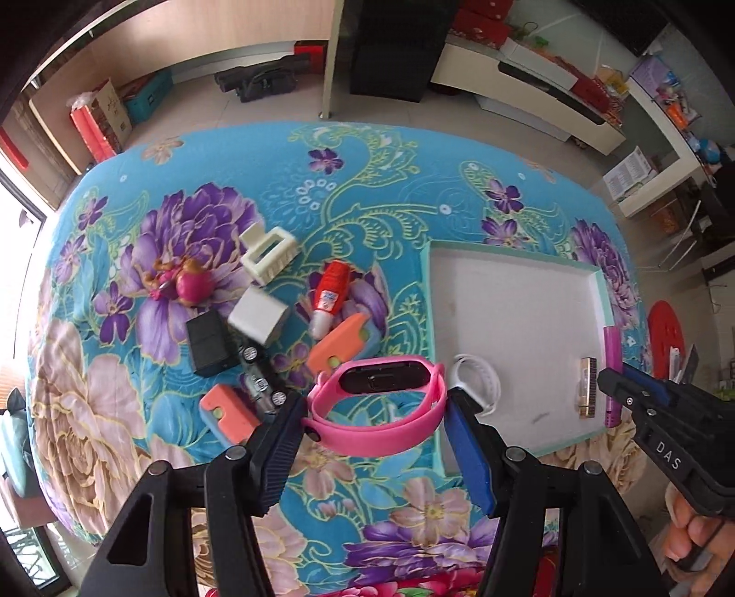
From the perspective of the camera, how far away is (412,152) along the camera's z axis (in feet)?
1.057

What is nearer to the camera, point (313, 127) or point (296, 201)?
point (296, 201)

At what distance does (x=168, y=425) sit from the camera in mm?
210

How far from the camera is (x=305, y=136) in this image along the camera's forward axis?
301 millimetres

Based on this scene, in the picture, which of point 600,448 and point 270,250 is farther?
point 600,448

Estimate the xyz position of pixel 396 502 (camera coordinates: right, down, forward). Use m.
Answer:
(0.022, 0.171, 0.231)

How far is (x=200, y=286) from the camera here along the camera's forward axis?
22.5 cm

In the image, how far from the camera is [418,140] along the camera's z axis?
0.332m

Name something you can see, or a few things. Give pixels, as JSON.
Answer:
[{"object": "pink wristband", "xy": [381, 400]}]

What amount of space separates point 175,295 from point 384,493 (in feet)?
0.928

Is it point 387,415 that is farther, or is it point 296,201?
point 296,201

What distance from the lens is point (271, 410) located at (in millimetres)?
210

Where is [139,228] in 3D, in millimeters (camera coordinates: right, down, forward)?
(-287, -117, 244)

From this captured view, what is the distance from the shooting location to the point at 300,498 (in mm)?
218

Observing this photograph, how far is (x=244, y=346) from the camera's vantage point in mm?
219

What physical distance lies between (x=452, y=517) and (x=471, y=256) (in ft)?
0.939

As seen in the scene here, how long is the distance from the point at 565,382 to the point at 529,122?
1.546 meters

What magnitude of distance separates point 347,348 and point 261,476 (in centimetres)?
18.1
